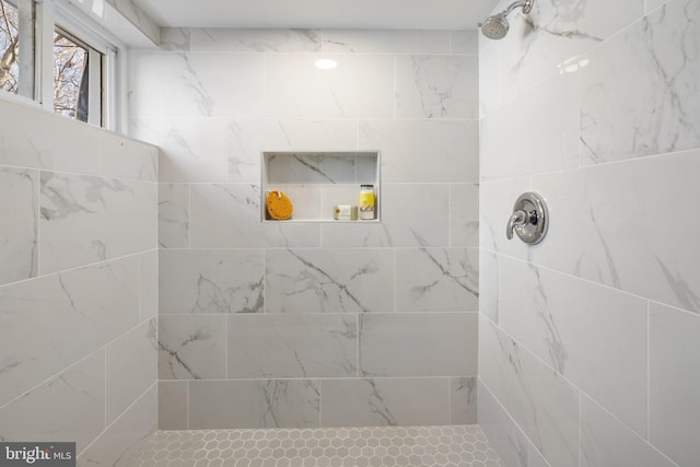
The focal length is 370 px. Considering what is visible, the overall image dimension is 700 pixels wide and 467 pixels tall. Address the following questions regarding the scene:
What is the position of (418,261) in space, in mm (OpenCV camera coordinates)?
(315, 131, 1710)

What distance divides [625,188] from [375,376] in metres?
1.26

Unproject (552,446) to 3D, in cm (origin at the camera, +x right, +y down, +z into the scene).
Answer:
(63, 66, 115)

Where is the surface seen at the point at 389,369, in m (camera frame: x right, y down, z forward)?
(0.18, 0.63, 1.72)

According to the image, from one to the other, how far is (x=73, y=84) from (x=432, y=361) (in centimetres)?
189

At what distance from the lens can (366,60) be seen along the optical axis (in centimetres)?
169

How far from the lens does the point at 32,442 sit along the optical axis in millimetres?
1018

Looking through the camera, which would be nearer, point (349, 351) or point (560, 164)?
point (560, 164)

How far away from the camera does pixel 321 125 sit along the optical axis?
5.53ft

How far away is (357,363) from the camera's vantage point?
1.72m

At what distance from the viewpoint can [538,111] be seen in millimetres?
1209

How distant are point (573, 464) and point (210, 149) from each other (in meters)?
1.75

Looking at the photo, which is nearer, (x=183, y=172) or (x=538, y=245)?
(x=538, y=245)

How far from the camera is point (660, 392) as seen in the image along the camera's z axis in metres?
0.78

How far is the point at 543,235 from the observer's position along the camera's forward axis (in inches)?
46.9

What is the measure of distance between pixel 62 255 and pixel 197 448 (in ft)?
3.22

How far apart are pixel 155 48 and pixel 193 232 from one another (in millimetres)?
840

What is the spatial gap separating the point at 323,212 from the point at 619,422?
133 cm

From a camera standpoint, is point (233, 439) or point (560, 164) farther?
point (233, 439)

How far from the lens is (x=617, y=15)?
888 mm

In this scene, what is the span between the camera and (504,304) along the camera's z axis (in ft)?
4.83
